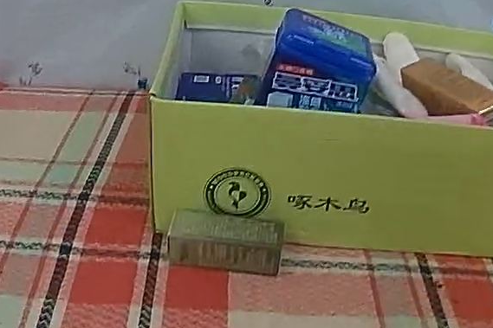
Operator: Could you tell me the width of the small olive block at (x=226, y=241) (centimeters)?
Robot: 2.8
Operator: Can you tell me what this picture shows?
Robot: An open yellow-green box holding a blue container and other items sits on a plaid cloth, with a small olive-gold box in front of it.
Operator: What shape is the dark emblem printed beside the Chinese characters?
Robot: It is round.
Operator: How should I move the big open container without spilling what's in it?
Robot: Keep it upright and support it from underneath with both hands.
